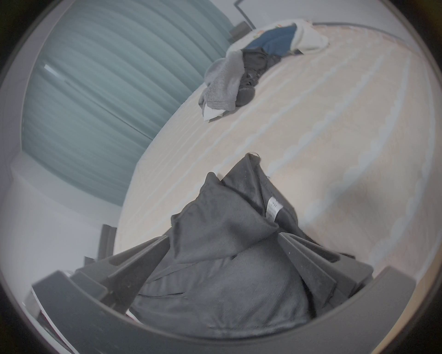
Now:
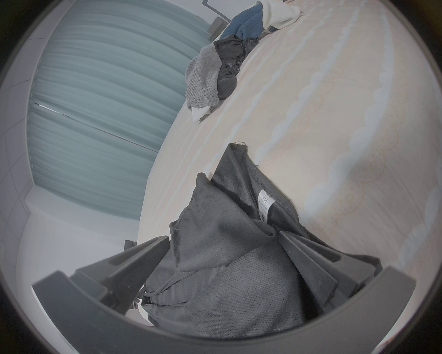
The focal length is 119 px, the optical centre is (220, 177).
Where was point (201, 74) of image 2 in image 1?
[225, 78]
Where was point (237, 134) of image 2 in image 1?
[251, 145]
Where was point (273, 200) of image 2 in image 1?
[281, 206]
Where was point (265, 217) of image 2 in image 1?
[273, 218]
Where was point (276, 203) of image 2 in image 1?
[284, 209]
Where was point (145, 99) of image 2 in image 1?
[150, 84]
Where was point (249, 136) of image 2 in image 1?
[263, 150]
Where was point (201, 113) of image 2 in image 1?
[214, 114]
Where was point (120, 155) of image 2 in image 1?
[113, 135]
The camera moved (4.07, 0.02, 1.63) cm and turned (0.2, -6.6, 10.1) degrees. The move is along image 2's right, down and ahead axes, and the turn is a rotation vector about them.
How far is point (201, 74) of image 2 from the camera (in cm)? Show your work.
Same point in image 1: (225, 78)
Lens distortion: too large to triangulate
Depth ≈ 22.1 cm
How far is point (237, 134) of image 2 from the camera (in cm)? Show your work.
Same point in image 1: (251, 145)
Lens distortion: small
With the camera's turn undone = (251, 145) rotated by (-0.2, 6.6, -10.1) degrees = (260, 138)
Shift in x = 260 − 237 = 23 px
Pixels from centre = 260 − 220 = 40 px
Depth = (focal length × move right − pixels from centre × move ahead) ÷ shift = (119 × 4.07 − 40 × 1.63) ÷ 23 = (484.33 − 65.2) ÷ 23 = 419.13 ÷ 23 = 18.2 cm
